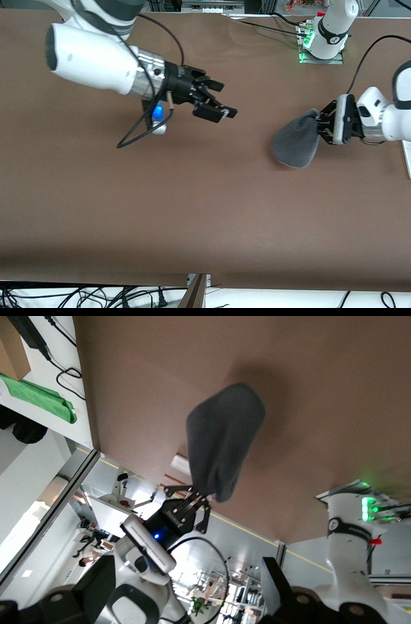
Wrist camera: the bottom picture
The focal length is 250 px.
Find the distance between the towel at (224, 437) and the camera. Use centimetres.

56.6 cm

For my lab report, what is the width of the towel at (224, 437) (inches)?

6.3 in

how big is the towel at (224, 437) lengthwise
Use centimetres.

27.1 cm

